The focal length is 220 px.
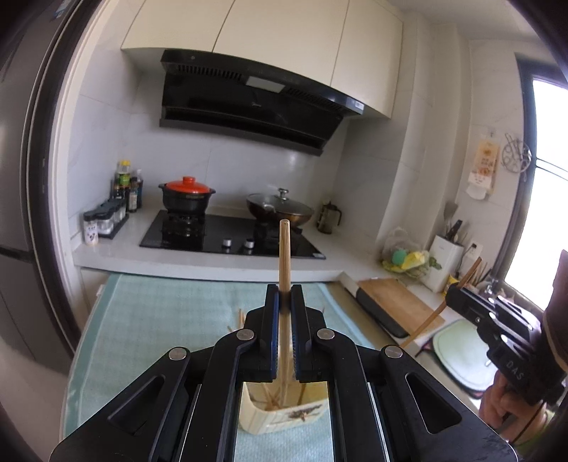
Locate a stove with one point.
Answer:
(231, 238)

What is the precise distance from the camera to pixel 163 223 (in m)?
0.800

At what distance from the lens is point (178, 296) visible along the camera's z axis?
0.578 metres

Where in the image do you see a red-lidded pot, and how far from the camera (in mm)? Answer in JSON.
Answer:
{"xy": [186, 195], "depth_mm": 787}

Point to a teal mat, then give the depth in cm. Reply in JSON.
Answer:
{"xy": [160, 313], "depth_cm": 49.4}

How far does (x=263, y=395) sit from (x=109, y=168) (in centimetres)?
104.0

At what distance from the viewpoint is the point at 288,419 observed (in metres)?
0.259

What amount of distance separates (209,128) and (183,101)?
198mm

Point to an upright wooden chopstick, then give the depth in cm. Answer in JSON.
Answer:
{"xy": [284, 256], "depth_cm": 13.7}

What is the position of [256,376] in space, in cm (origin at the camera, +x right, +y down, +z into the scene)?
(-0.9, 5.0, 6.6)

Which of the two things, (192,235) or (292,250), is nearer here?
(192,235)

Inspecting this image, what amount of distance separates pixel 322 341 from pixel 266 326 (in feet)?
0.079

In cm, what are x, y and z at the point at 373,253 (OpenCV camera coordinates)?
(45.7, 9.3, 102.6)

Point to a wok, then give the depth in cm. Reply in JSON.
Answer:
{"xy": [280, 210], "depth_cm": 89.1}

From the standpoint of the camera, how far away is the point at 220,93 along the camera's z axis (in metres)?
0.798

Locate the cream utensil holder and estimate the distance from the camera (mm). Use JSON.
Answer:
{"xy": [280, 419], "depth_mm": 254}

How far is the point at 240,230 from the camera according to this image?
1.012m

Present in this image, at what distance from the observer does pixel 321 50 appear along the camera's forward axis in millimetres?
672

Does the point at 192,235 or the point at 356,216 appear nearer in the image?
the point at 192,235

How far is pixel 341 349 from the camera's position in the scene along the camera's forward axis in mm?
70

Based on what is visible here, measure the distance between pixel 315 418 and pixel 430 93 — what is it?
1409 millimetres

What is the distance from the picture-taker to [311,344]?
0.075 m
